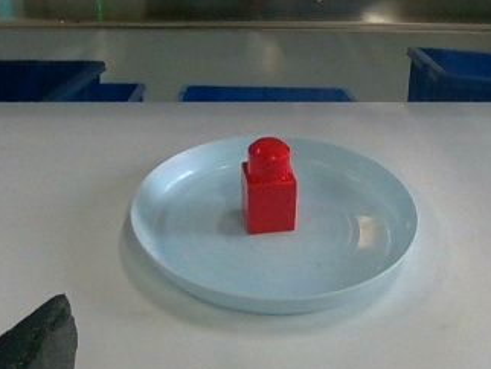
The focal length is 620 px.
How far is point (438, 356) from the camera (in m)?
0.322
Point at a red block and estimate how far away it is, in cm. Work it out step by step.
Pixel: (270, 189)
Edge pixels: (268, 136), (271, 232)
Span in pixels = sqrt((271 - 268)**2 + (232 - 136)**2) = 96 px
True span ~ 6.2 cm
Distance = focal length * true span / span in pixels = 620 * 6.2 / 96 = 40.0 cm
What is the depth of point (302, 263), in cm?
37.7
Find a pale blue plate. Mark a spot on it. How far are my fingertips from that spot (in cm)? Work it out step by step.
Where the fingertips would meet: at (325, 323), depth ~ 10.1 cm
Pale blue plate: at (354, 238), depth ~ 39.7 cm
Forward = object depth - fingertip depth = 39.7 - 10.1 = 29.6 cm
Right of the fingertips ~ 4.5 cm
Down from the fingertips ~ 1.2 cm
Straight-line distance = sqrt(forward**2 + right**2 + down**2) = sqrt(29.6**2 + 4.5**2 + 1.2**2) = 30.0 cm
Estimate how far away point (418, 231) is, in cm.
41.4
